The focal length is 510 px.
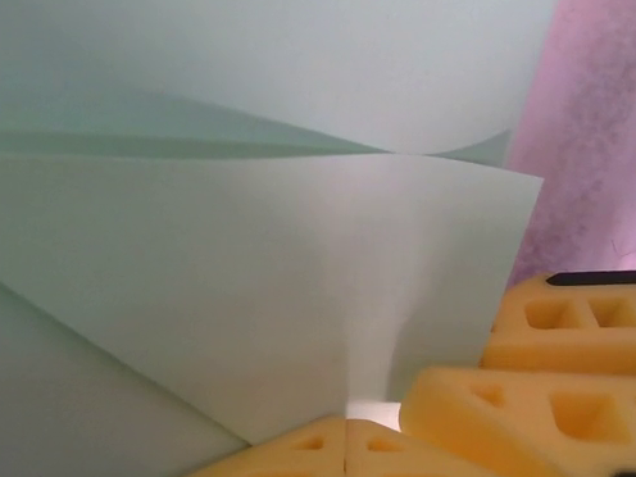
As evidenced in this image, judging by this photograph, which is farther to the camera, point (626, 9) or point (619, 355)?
point (626, 9)

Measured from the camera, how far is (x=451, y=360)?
9.0 centimetres

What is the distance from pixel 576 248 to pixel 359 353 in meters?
0.089

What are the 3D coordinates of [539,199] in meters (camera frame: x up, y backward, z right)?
(0.009, -0.114, 0.051)

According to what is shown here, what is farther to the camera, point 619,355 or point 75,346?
point 619,355

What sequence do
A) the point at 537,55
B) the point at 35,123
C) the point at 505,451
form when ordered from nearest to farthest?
1. the point at 35,123
2. the point at 505,451
3. the point at 537,55

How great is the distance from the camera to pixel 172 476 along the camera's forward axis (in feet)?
0.228

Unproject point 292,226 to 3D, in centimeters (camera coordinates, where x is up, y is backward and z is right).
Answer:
(0.2, -6.8, -0.3)

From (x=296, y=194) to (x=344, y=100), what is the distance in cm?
1.4

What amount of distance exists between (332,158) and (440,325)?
0.038 metres

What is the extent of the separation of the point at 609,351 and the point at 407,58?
5.9cm

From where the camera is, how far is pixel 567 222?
0.428 ft

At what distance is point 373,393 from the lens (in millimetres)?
90

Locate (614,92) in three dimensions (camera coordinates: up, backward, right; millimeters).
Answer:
(36, -122, 74)

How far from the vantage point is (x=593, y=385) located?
7.2 centimetres

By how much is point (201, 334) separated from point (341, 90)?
0.036 m

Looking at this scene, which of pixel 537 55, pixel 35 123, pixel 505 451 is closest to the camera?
pixel 35 123

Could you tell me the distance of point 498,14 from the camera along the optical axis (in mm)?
81

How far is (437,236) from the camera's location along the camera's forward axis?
0.083m

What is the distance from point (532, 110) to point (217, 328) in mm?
75

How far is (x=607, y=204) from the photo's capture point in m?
0.146

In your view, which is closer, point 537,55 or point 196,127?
point 196,127

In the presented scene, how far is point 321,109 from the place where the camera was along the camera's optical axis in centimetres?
6.5
